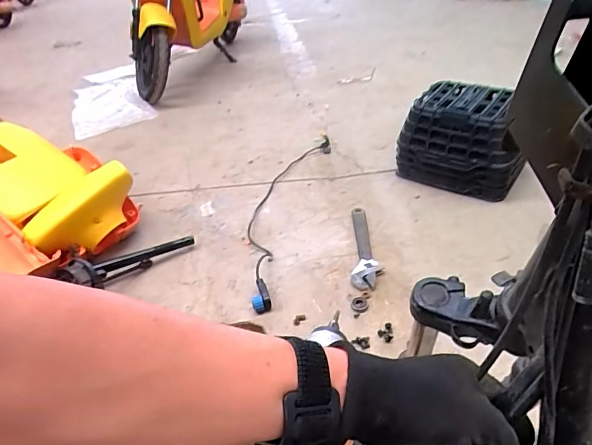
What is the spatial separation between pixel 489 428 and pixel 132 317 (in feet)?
0.722

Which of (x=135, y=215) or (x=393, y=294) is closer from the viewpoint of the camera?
(x=393, y=294)

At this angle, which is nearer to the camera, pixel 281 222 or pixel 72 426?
pixel 72 426

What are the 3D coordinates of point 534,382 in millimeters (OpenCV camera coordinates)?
(166, 112, 292)

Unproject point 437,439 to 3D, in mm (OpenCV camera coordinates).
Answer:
(88, 135, 259)

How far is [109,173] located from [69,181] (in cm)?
12.3

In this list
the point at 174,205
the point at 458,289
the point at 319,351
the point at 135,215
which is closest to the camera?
the point at 319,351

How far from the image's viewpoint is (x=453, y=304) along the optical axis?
0.384 m

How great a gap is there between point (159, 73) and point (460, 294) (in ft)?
5.921

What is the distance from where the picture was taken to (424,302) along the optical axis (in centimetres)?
38.8

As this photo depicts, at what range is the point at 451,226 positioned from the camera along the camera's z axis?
1027mm

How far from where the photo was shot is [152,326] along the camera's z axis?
0.211 meters

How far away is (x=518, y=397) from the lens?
0.972 feet

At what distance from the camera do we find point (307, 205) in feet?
3.846

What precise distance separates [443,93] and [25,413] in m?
1.216

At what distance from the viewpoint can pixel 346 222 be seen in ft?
3.583

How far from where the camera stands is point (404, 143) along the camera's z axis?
119.2cm

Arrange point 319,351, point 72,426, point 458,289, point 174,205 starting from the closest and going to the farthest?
point 72,426
point 319,351
point 458,289
point 174,205

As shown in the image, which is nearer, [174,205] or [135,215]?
[135,215]

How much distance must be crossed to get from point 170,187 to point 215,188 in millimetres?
154

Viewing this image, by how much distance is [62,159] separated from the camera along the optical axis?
1.179 m

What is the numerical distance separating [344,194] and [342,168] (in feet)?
0.490

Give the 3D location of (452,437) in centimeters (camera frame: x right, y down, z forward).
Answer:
(9.6, 13.3, 25.8)
